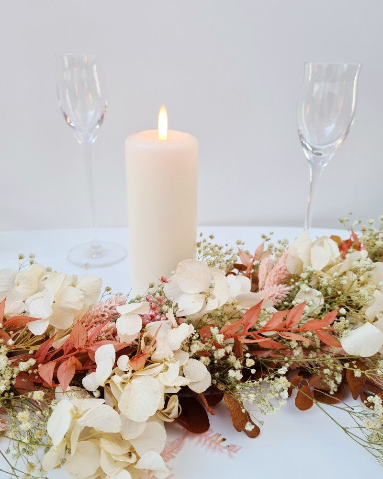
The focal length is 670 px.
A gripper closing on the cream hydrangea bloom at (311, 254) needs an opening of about 0.046 meters.
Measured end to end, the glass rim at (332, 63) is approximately 0.055 meters.
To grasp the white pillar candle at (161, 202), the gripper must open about 0.058 meters.
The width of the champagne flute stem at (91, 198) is 0.007 meters.
